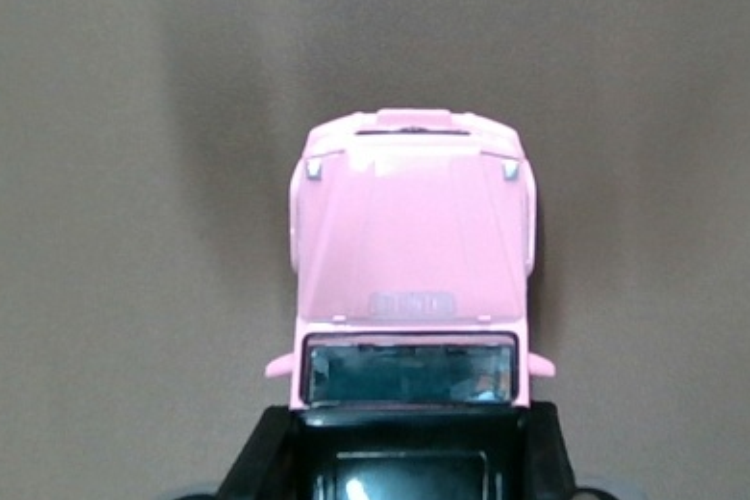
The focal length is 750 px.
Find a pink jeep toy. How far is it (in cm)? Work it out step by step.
Pixel: (410, 200)
Opposite edges: (406, 110), (411, 404)
Size in the image = √((411 - 406)² + (404 - 110)²) = 294 px
True size ≈ 6.0 cm
Depth = focal length · true size / size in the image = 750 · 6.0 / 294 = 15.3 cm
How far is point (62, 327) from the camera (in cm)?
17.4
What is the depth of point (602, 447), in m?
0.178
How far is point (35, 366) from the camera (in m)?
0.175
